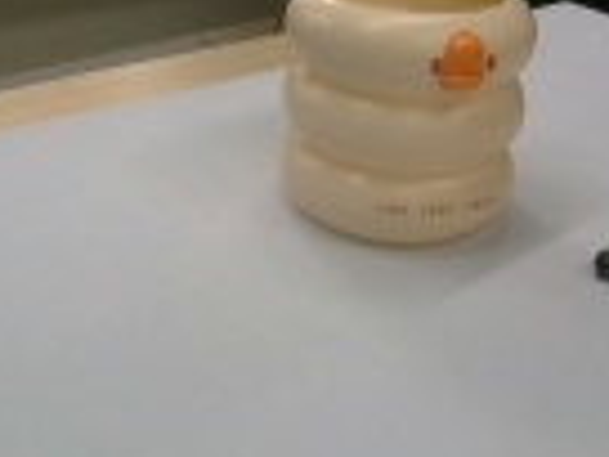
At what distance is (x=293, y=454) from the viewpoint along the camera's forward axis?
0.977 ft

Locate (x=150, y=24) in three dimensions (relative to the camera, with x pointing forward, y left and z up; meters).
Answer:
(1.849, 0.299, 0.395)

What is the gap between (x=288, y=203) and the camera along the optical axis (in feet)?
1.44

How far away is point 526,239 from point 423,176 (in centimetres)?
6.1

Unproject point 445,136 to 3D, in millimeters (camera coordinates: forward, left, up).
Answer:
(380, -55, 36)

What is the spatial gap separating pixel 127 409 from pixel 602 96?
0.38 m

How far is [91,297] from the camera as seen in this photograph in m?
0.36

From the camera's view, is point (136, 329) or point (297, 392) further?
point (136, 329)

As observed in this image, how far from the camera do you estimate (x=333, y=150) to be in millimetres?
395

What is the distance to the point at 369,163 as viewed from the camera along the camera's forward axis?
390 millimetres

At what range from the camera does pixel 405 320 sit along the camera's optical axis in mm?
362

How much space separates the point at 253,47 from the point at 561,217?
0.31 meters

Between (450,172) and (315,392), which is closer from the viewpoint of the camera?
(315,392)

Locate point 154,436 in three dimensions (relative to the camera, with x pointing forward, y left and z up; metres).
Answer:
(0.301, 0.046, -0.063)

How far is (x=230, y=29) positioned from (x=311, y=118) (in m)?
1.63

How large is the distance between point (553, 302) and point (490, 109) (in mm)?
79

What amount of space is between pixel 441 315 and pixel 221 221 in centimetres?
10.7

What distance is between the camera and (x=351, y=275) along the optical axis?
38.8cm

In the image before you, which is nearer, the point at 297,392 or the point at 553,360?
the point at 297,392

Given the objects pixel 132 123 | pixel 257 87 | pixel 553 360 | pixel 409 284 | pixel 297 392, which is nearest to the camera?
pixel 297 392

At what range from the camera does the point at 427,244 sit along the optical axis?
0.41 meters

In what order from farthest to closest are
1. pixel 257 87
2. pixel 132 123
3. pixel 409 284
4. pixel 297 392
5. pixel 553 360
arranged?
pixel 257 87, pixel 132 123, pixel 409 284, pixel 553 360, pixel 297 392

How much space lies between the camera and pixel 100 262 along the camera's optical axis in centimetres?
38.5
